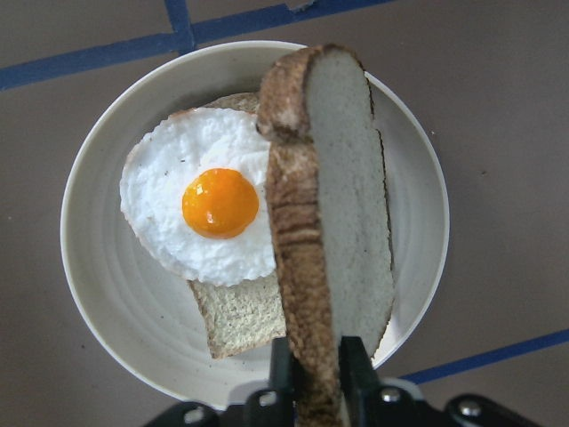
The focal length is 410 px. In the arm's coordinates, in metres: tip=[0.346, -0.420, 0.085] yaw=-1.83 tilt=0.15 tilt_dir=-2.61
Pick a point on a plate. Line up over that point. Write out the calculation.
Plate: pixel (107, 328)
Where the gripper would land: (317, 365)
Error right in the picture ~ -0.100 m
Error up in the picture ~ -0.010 m (measured parallel to the ground, though from here the point appears above the landing spot)
Picture right, in the arm's axes = (cos(yaw), sin(yaw)) = (cos(-1.83), sin(-1.83)) = (-0.256, -0.967)
Picture up, in the arm's axes = (-sin(yaw), cos(yaw)) = (0.967, -0.256)
Move = error right * picture right + error up * picture up = -0.100 * (-0.256, -0.967) + (-0.010) * (0.967, -0.256) = (0.016, 0.099) m
New position = tip + move = (0.346, -0.420) + (0.016, 0.099) = (0.362, -0.321) m
Distance to move = sqrt(0.016**2 + 0.099**2) = 0.100 m
Lined up to begin with (within 0.02 m)? 0.100 >= 0.02, so no
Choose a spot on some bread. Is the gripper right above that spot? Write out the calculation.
Bread: pixel (346, 195)
Where the gripper would land: (317, 365)
Error right in the picture ~ 0.014 m
Error up in the picture ~ 0.065 m
Picture right, in the arm's axes = (cos(yaw), sin(yaw)) = (cos(-1.83), sin(-1.83)) = (-0.256, -0.967)
Picture up, in the arm's axes = (-sin(yaw), cos(yaw)) = (0.967, -0.256)
Move = error right * picture right + error up * picture up = 0.014 * (-0.256, -0.967) + 0.065 * (0.967, -0.256) = (0.059, -0.030) m
New position = tip + move = (0.346, -0.420) + (0.059, -0.030) = (0.405, -0.450) m
Distance to move = sqrt(0.059**2 + (-0.030)**2) = 0.066 m
Lined up (within 0.02 m)? 0.066 >= 0.02, so no
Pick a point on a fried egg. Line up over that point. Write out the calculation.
Fried egg: pixel (213, 204)
Where the gripper would land: (317, 365)
Error right in the picture ~ -0.040 m
Error up in the picture ~ 0.056 m
Picture right, in the arm's axes = (cos(yaw), sin(yaw)) = (cos(-1.83), sin(-1.83)) = (-0.256, -0.967)
Picture up, in the arm's axes = (-sin(yaw), cos(yaw)) = (0.967, -0.256)
Move = error right * picture right + error up * picture up = -0.040 * (-0.256, -0.967) + 0.056 * (0.967, -0.256) = (0.064, 0.024) m
New position = tip + move = (0.346, -0.420) + (0.064, 0.024) = (0.410, -0.396) m
Distance to move = sqrt(0.064**2 + 0.024**2) = 0.068 m
Lined up to begin with (within 0.02 m)? 0.068 >= 0.02, so no
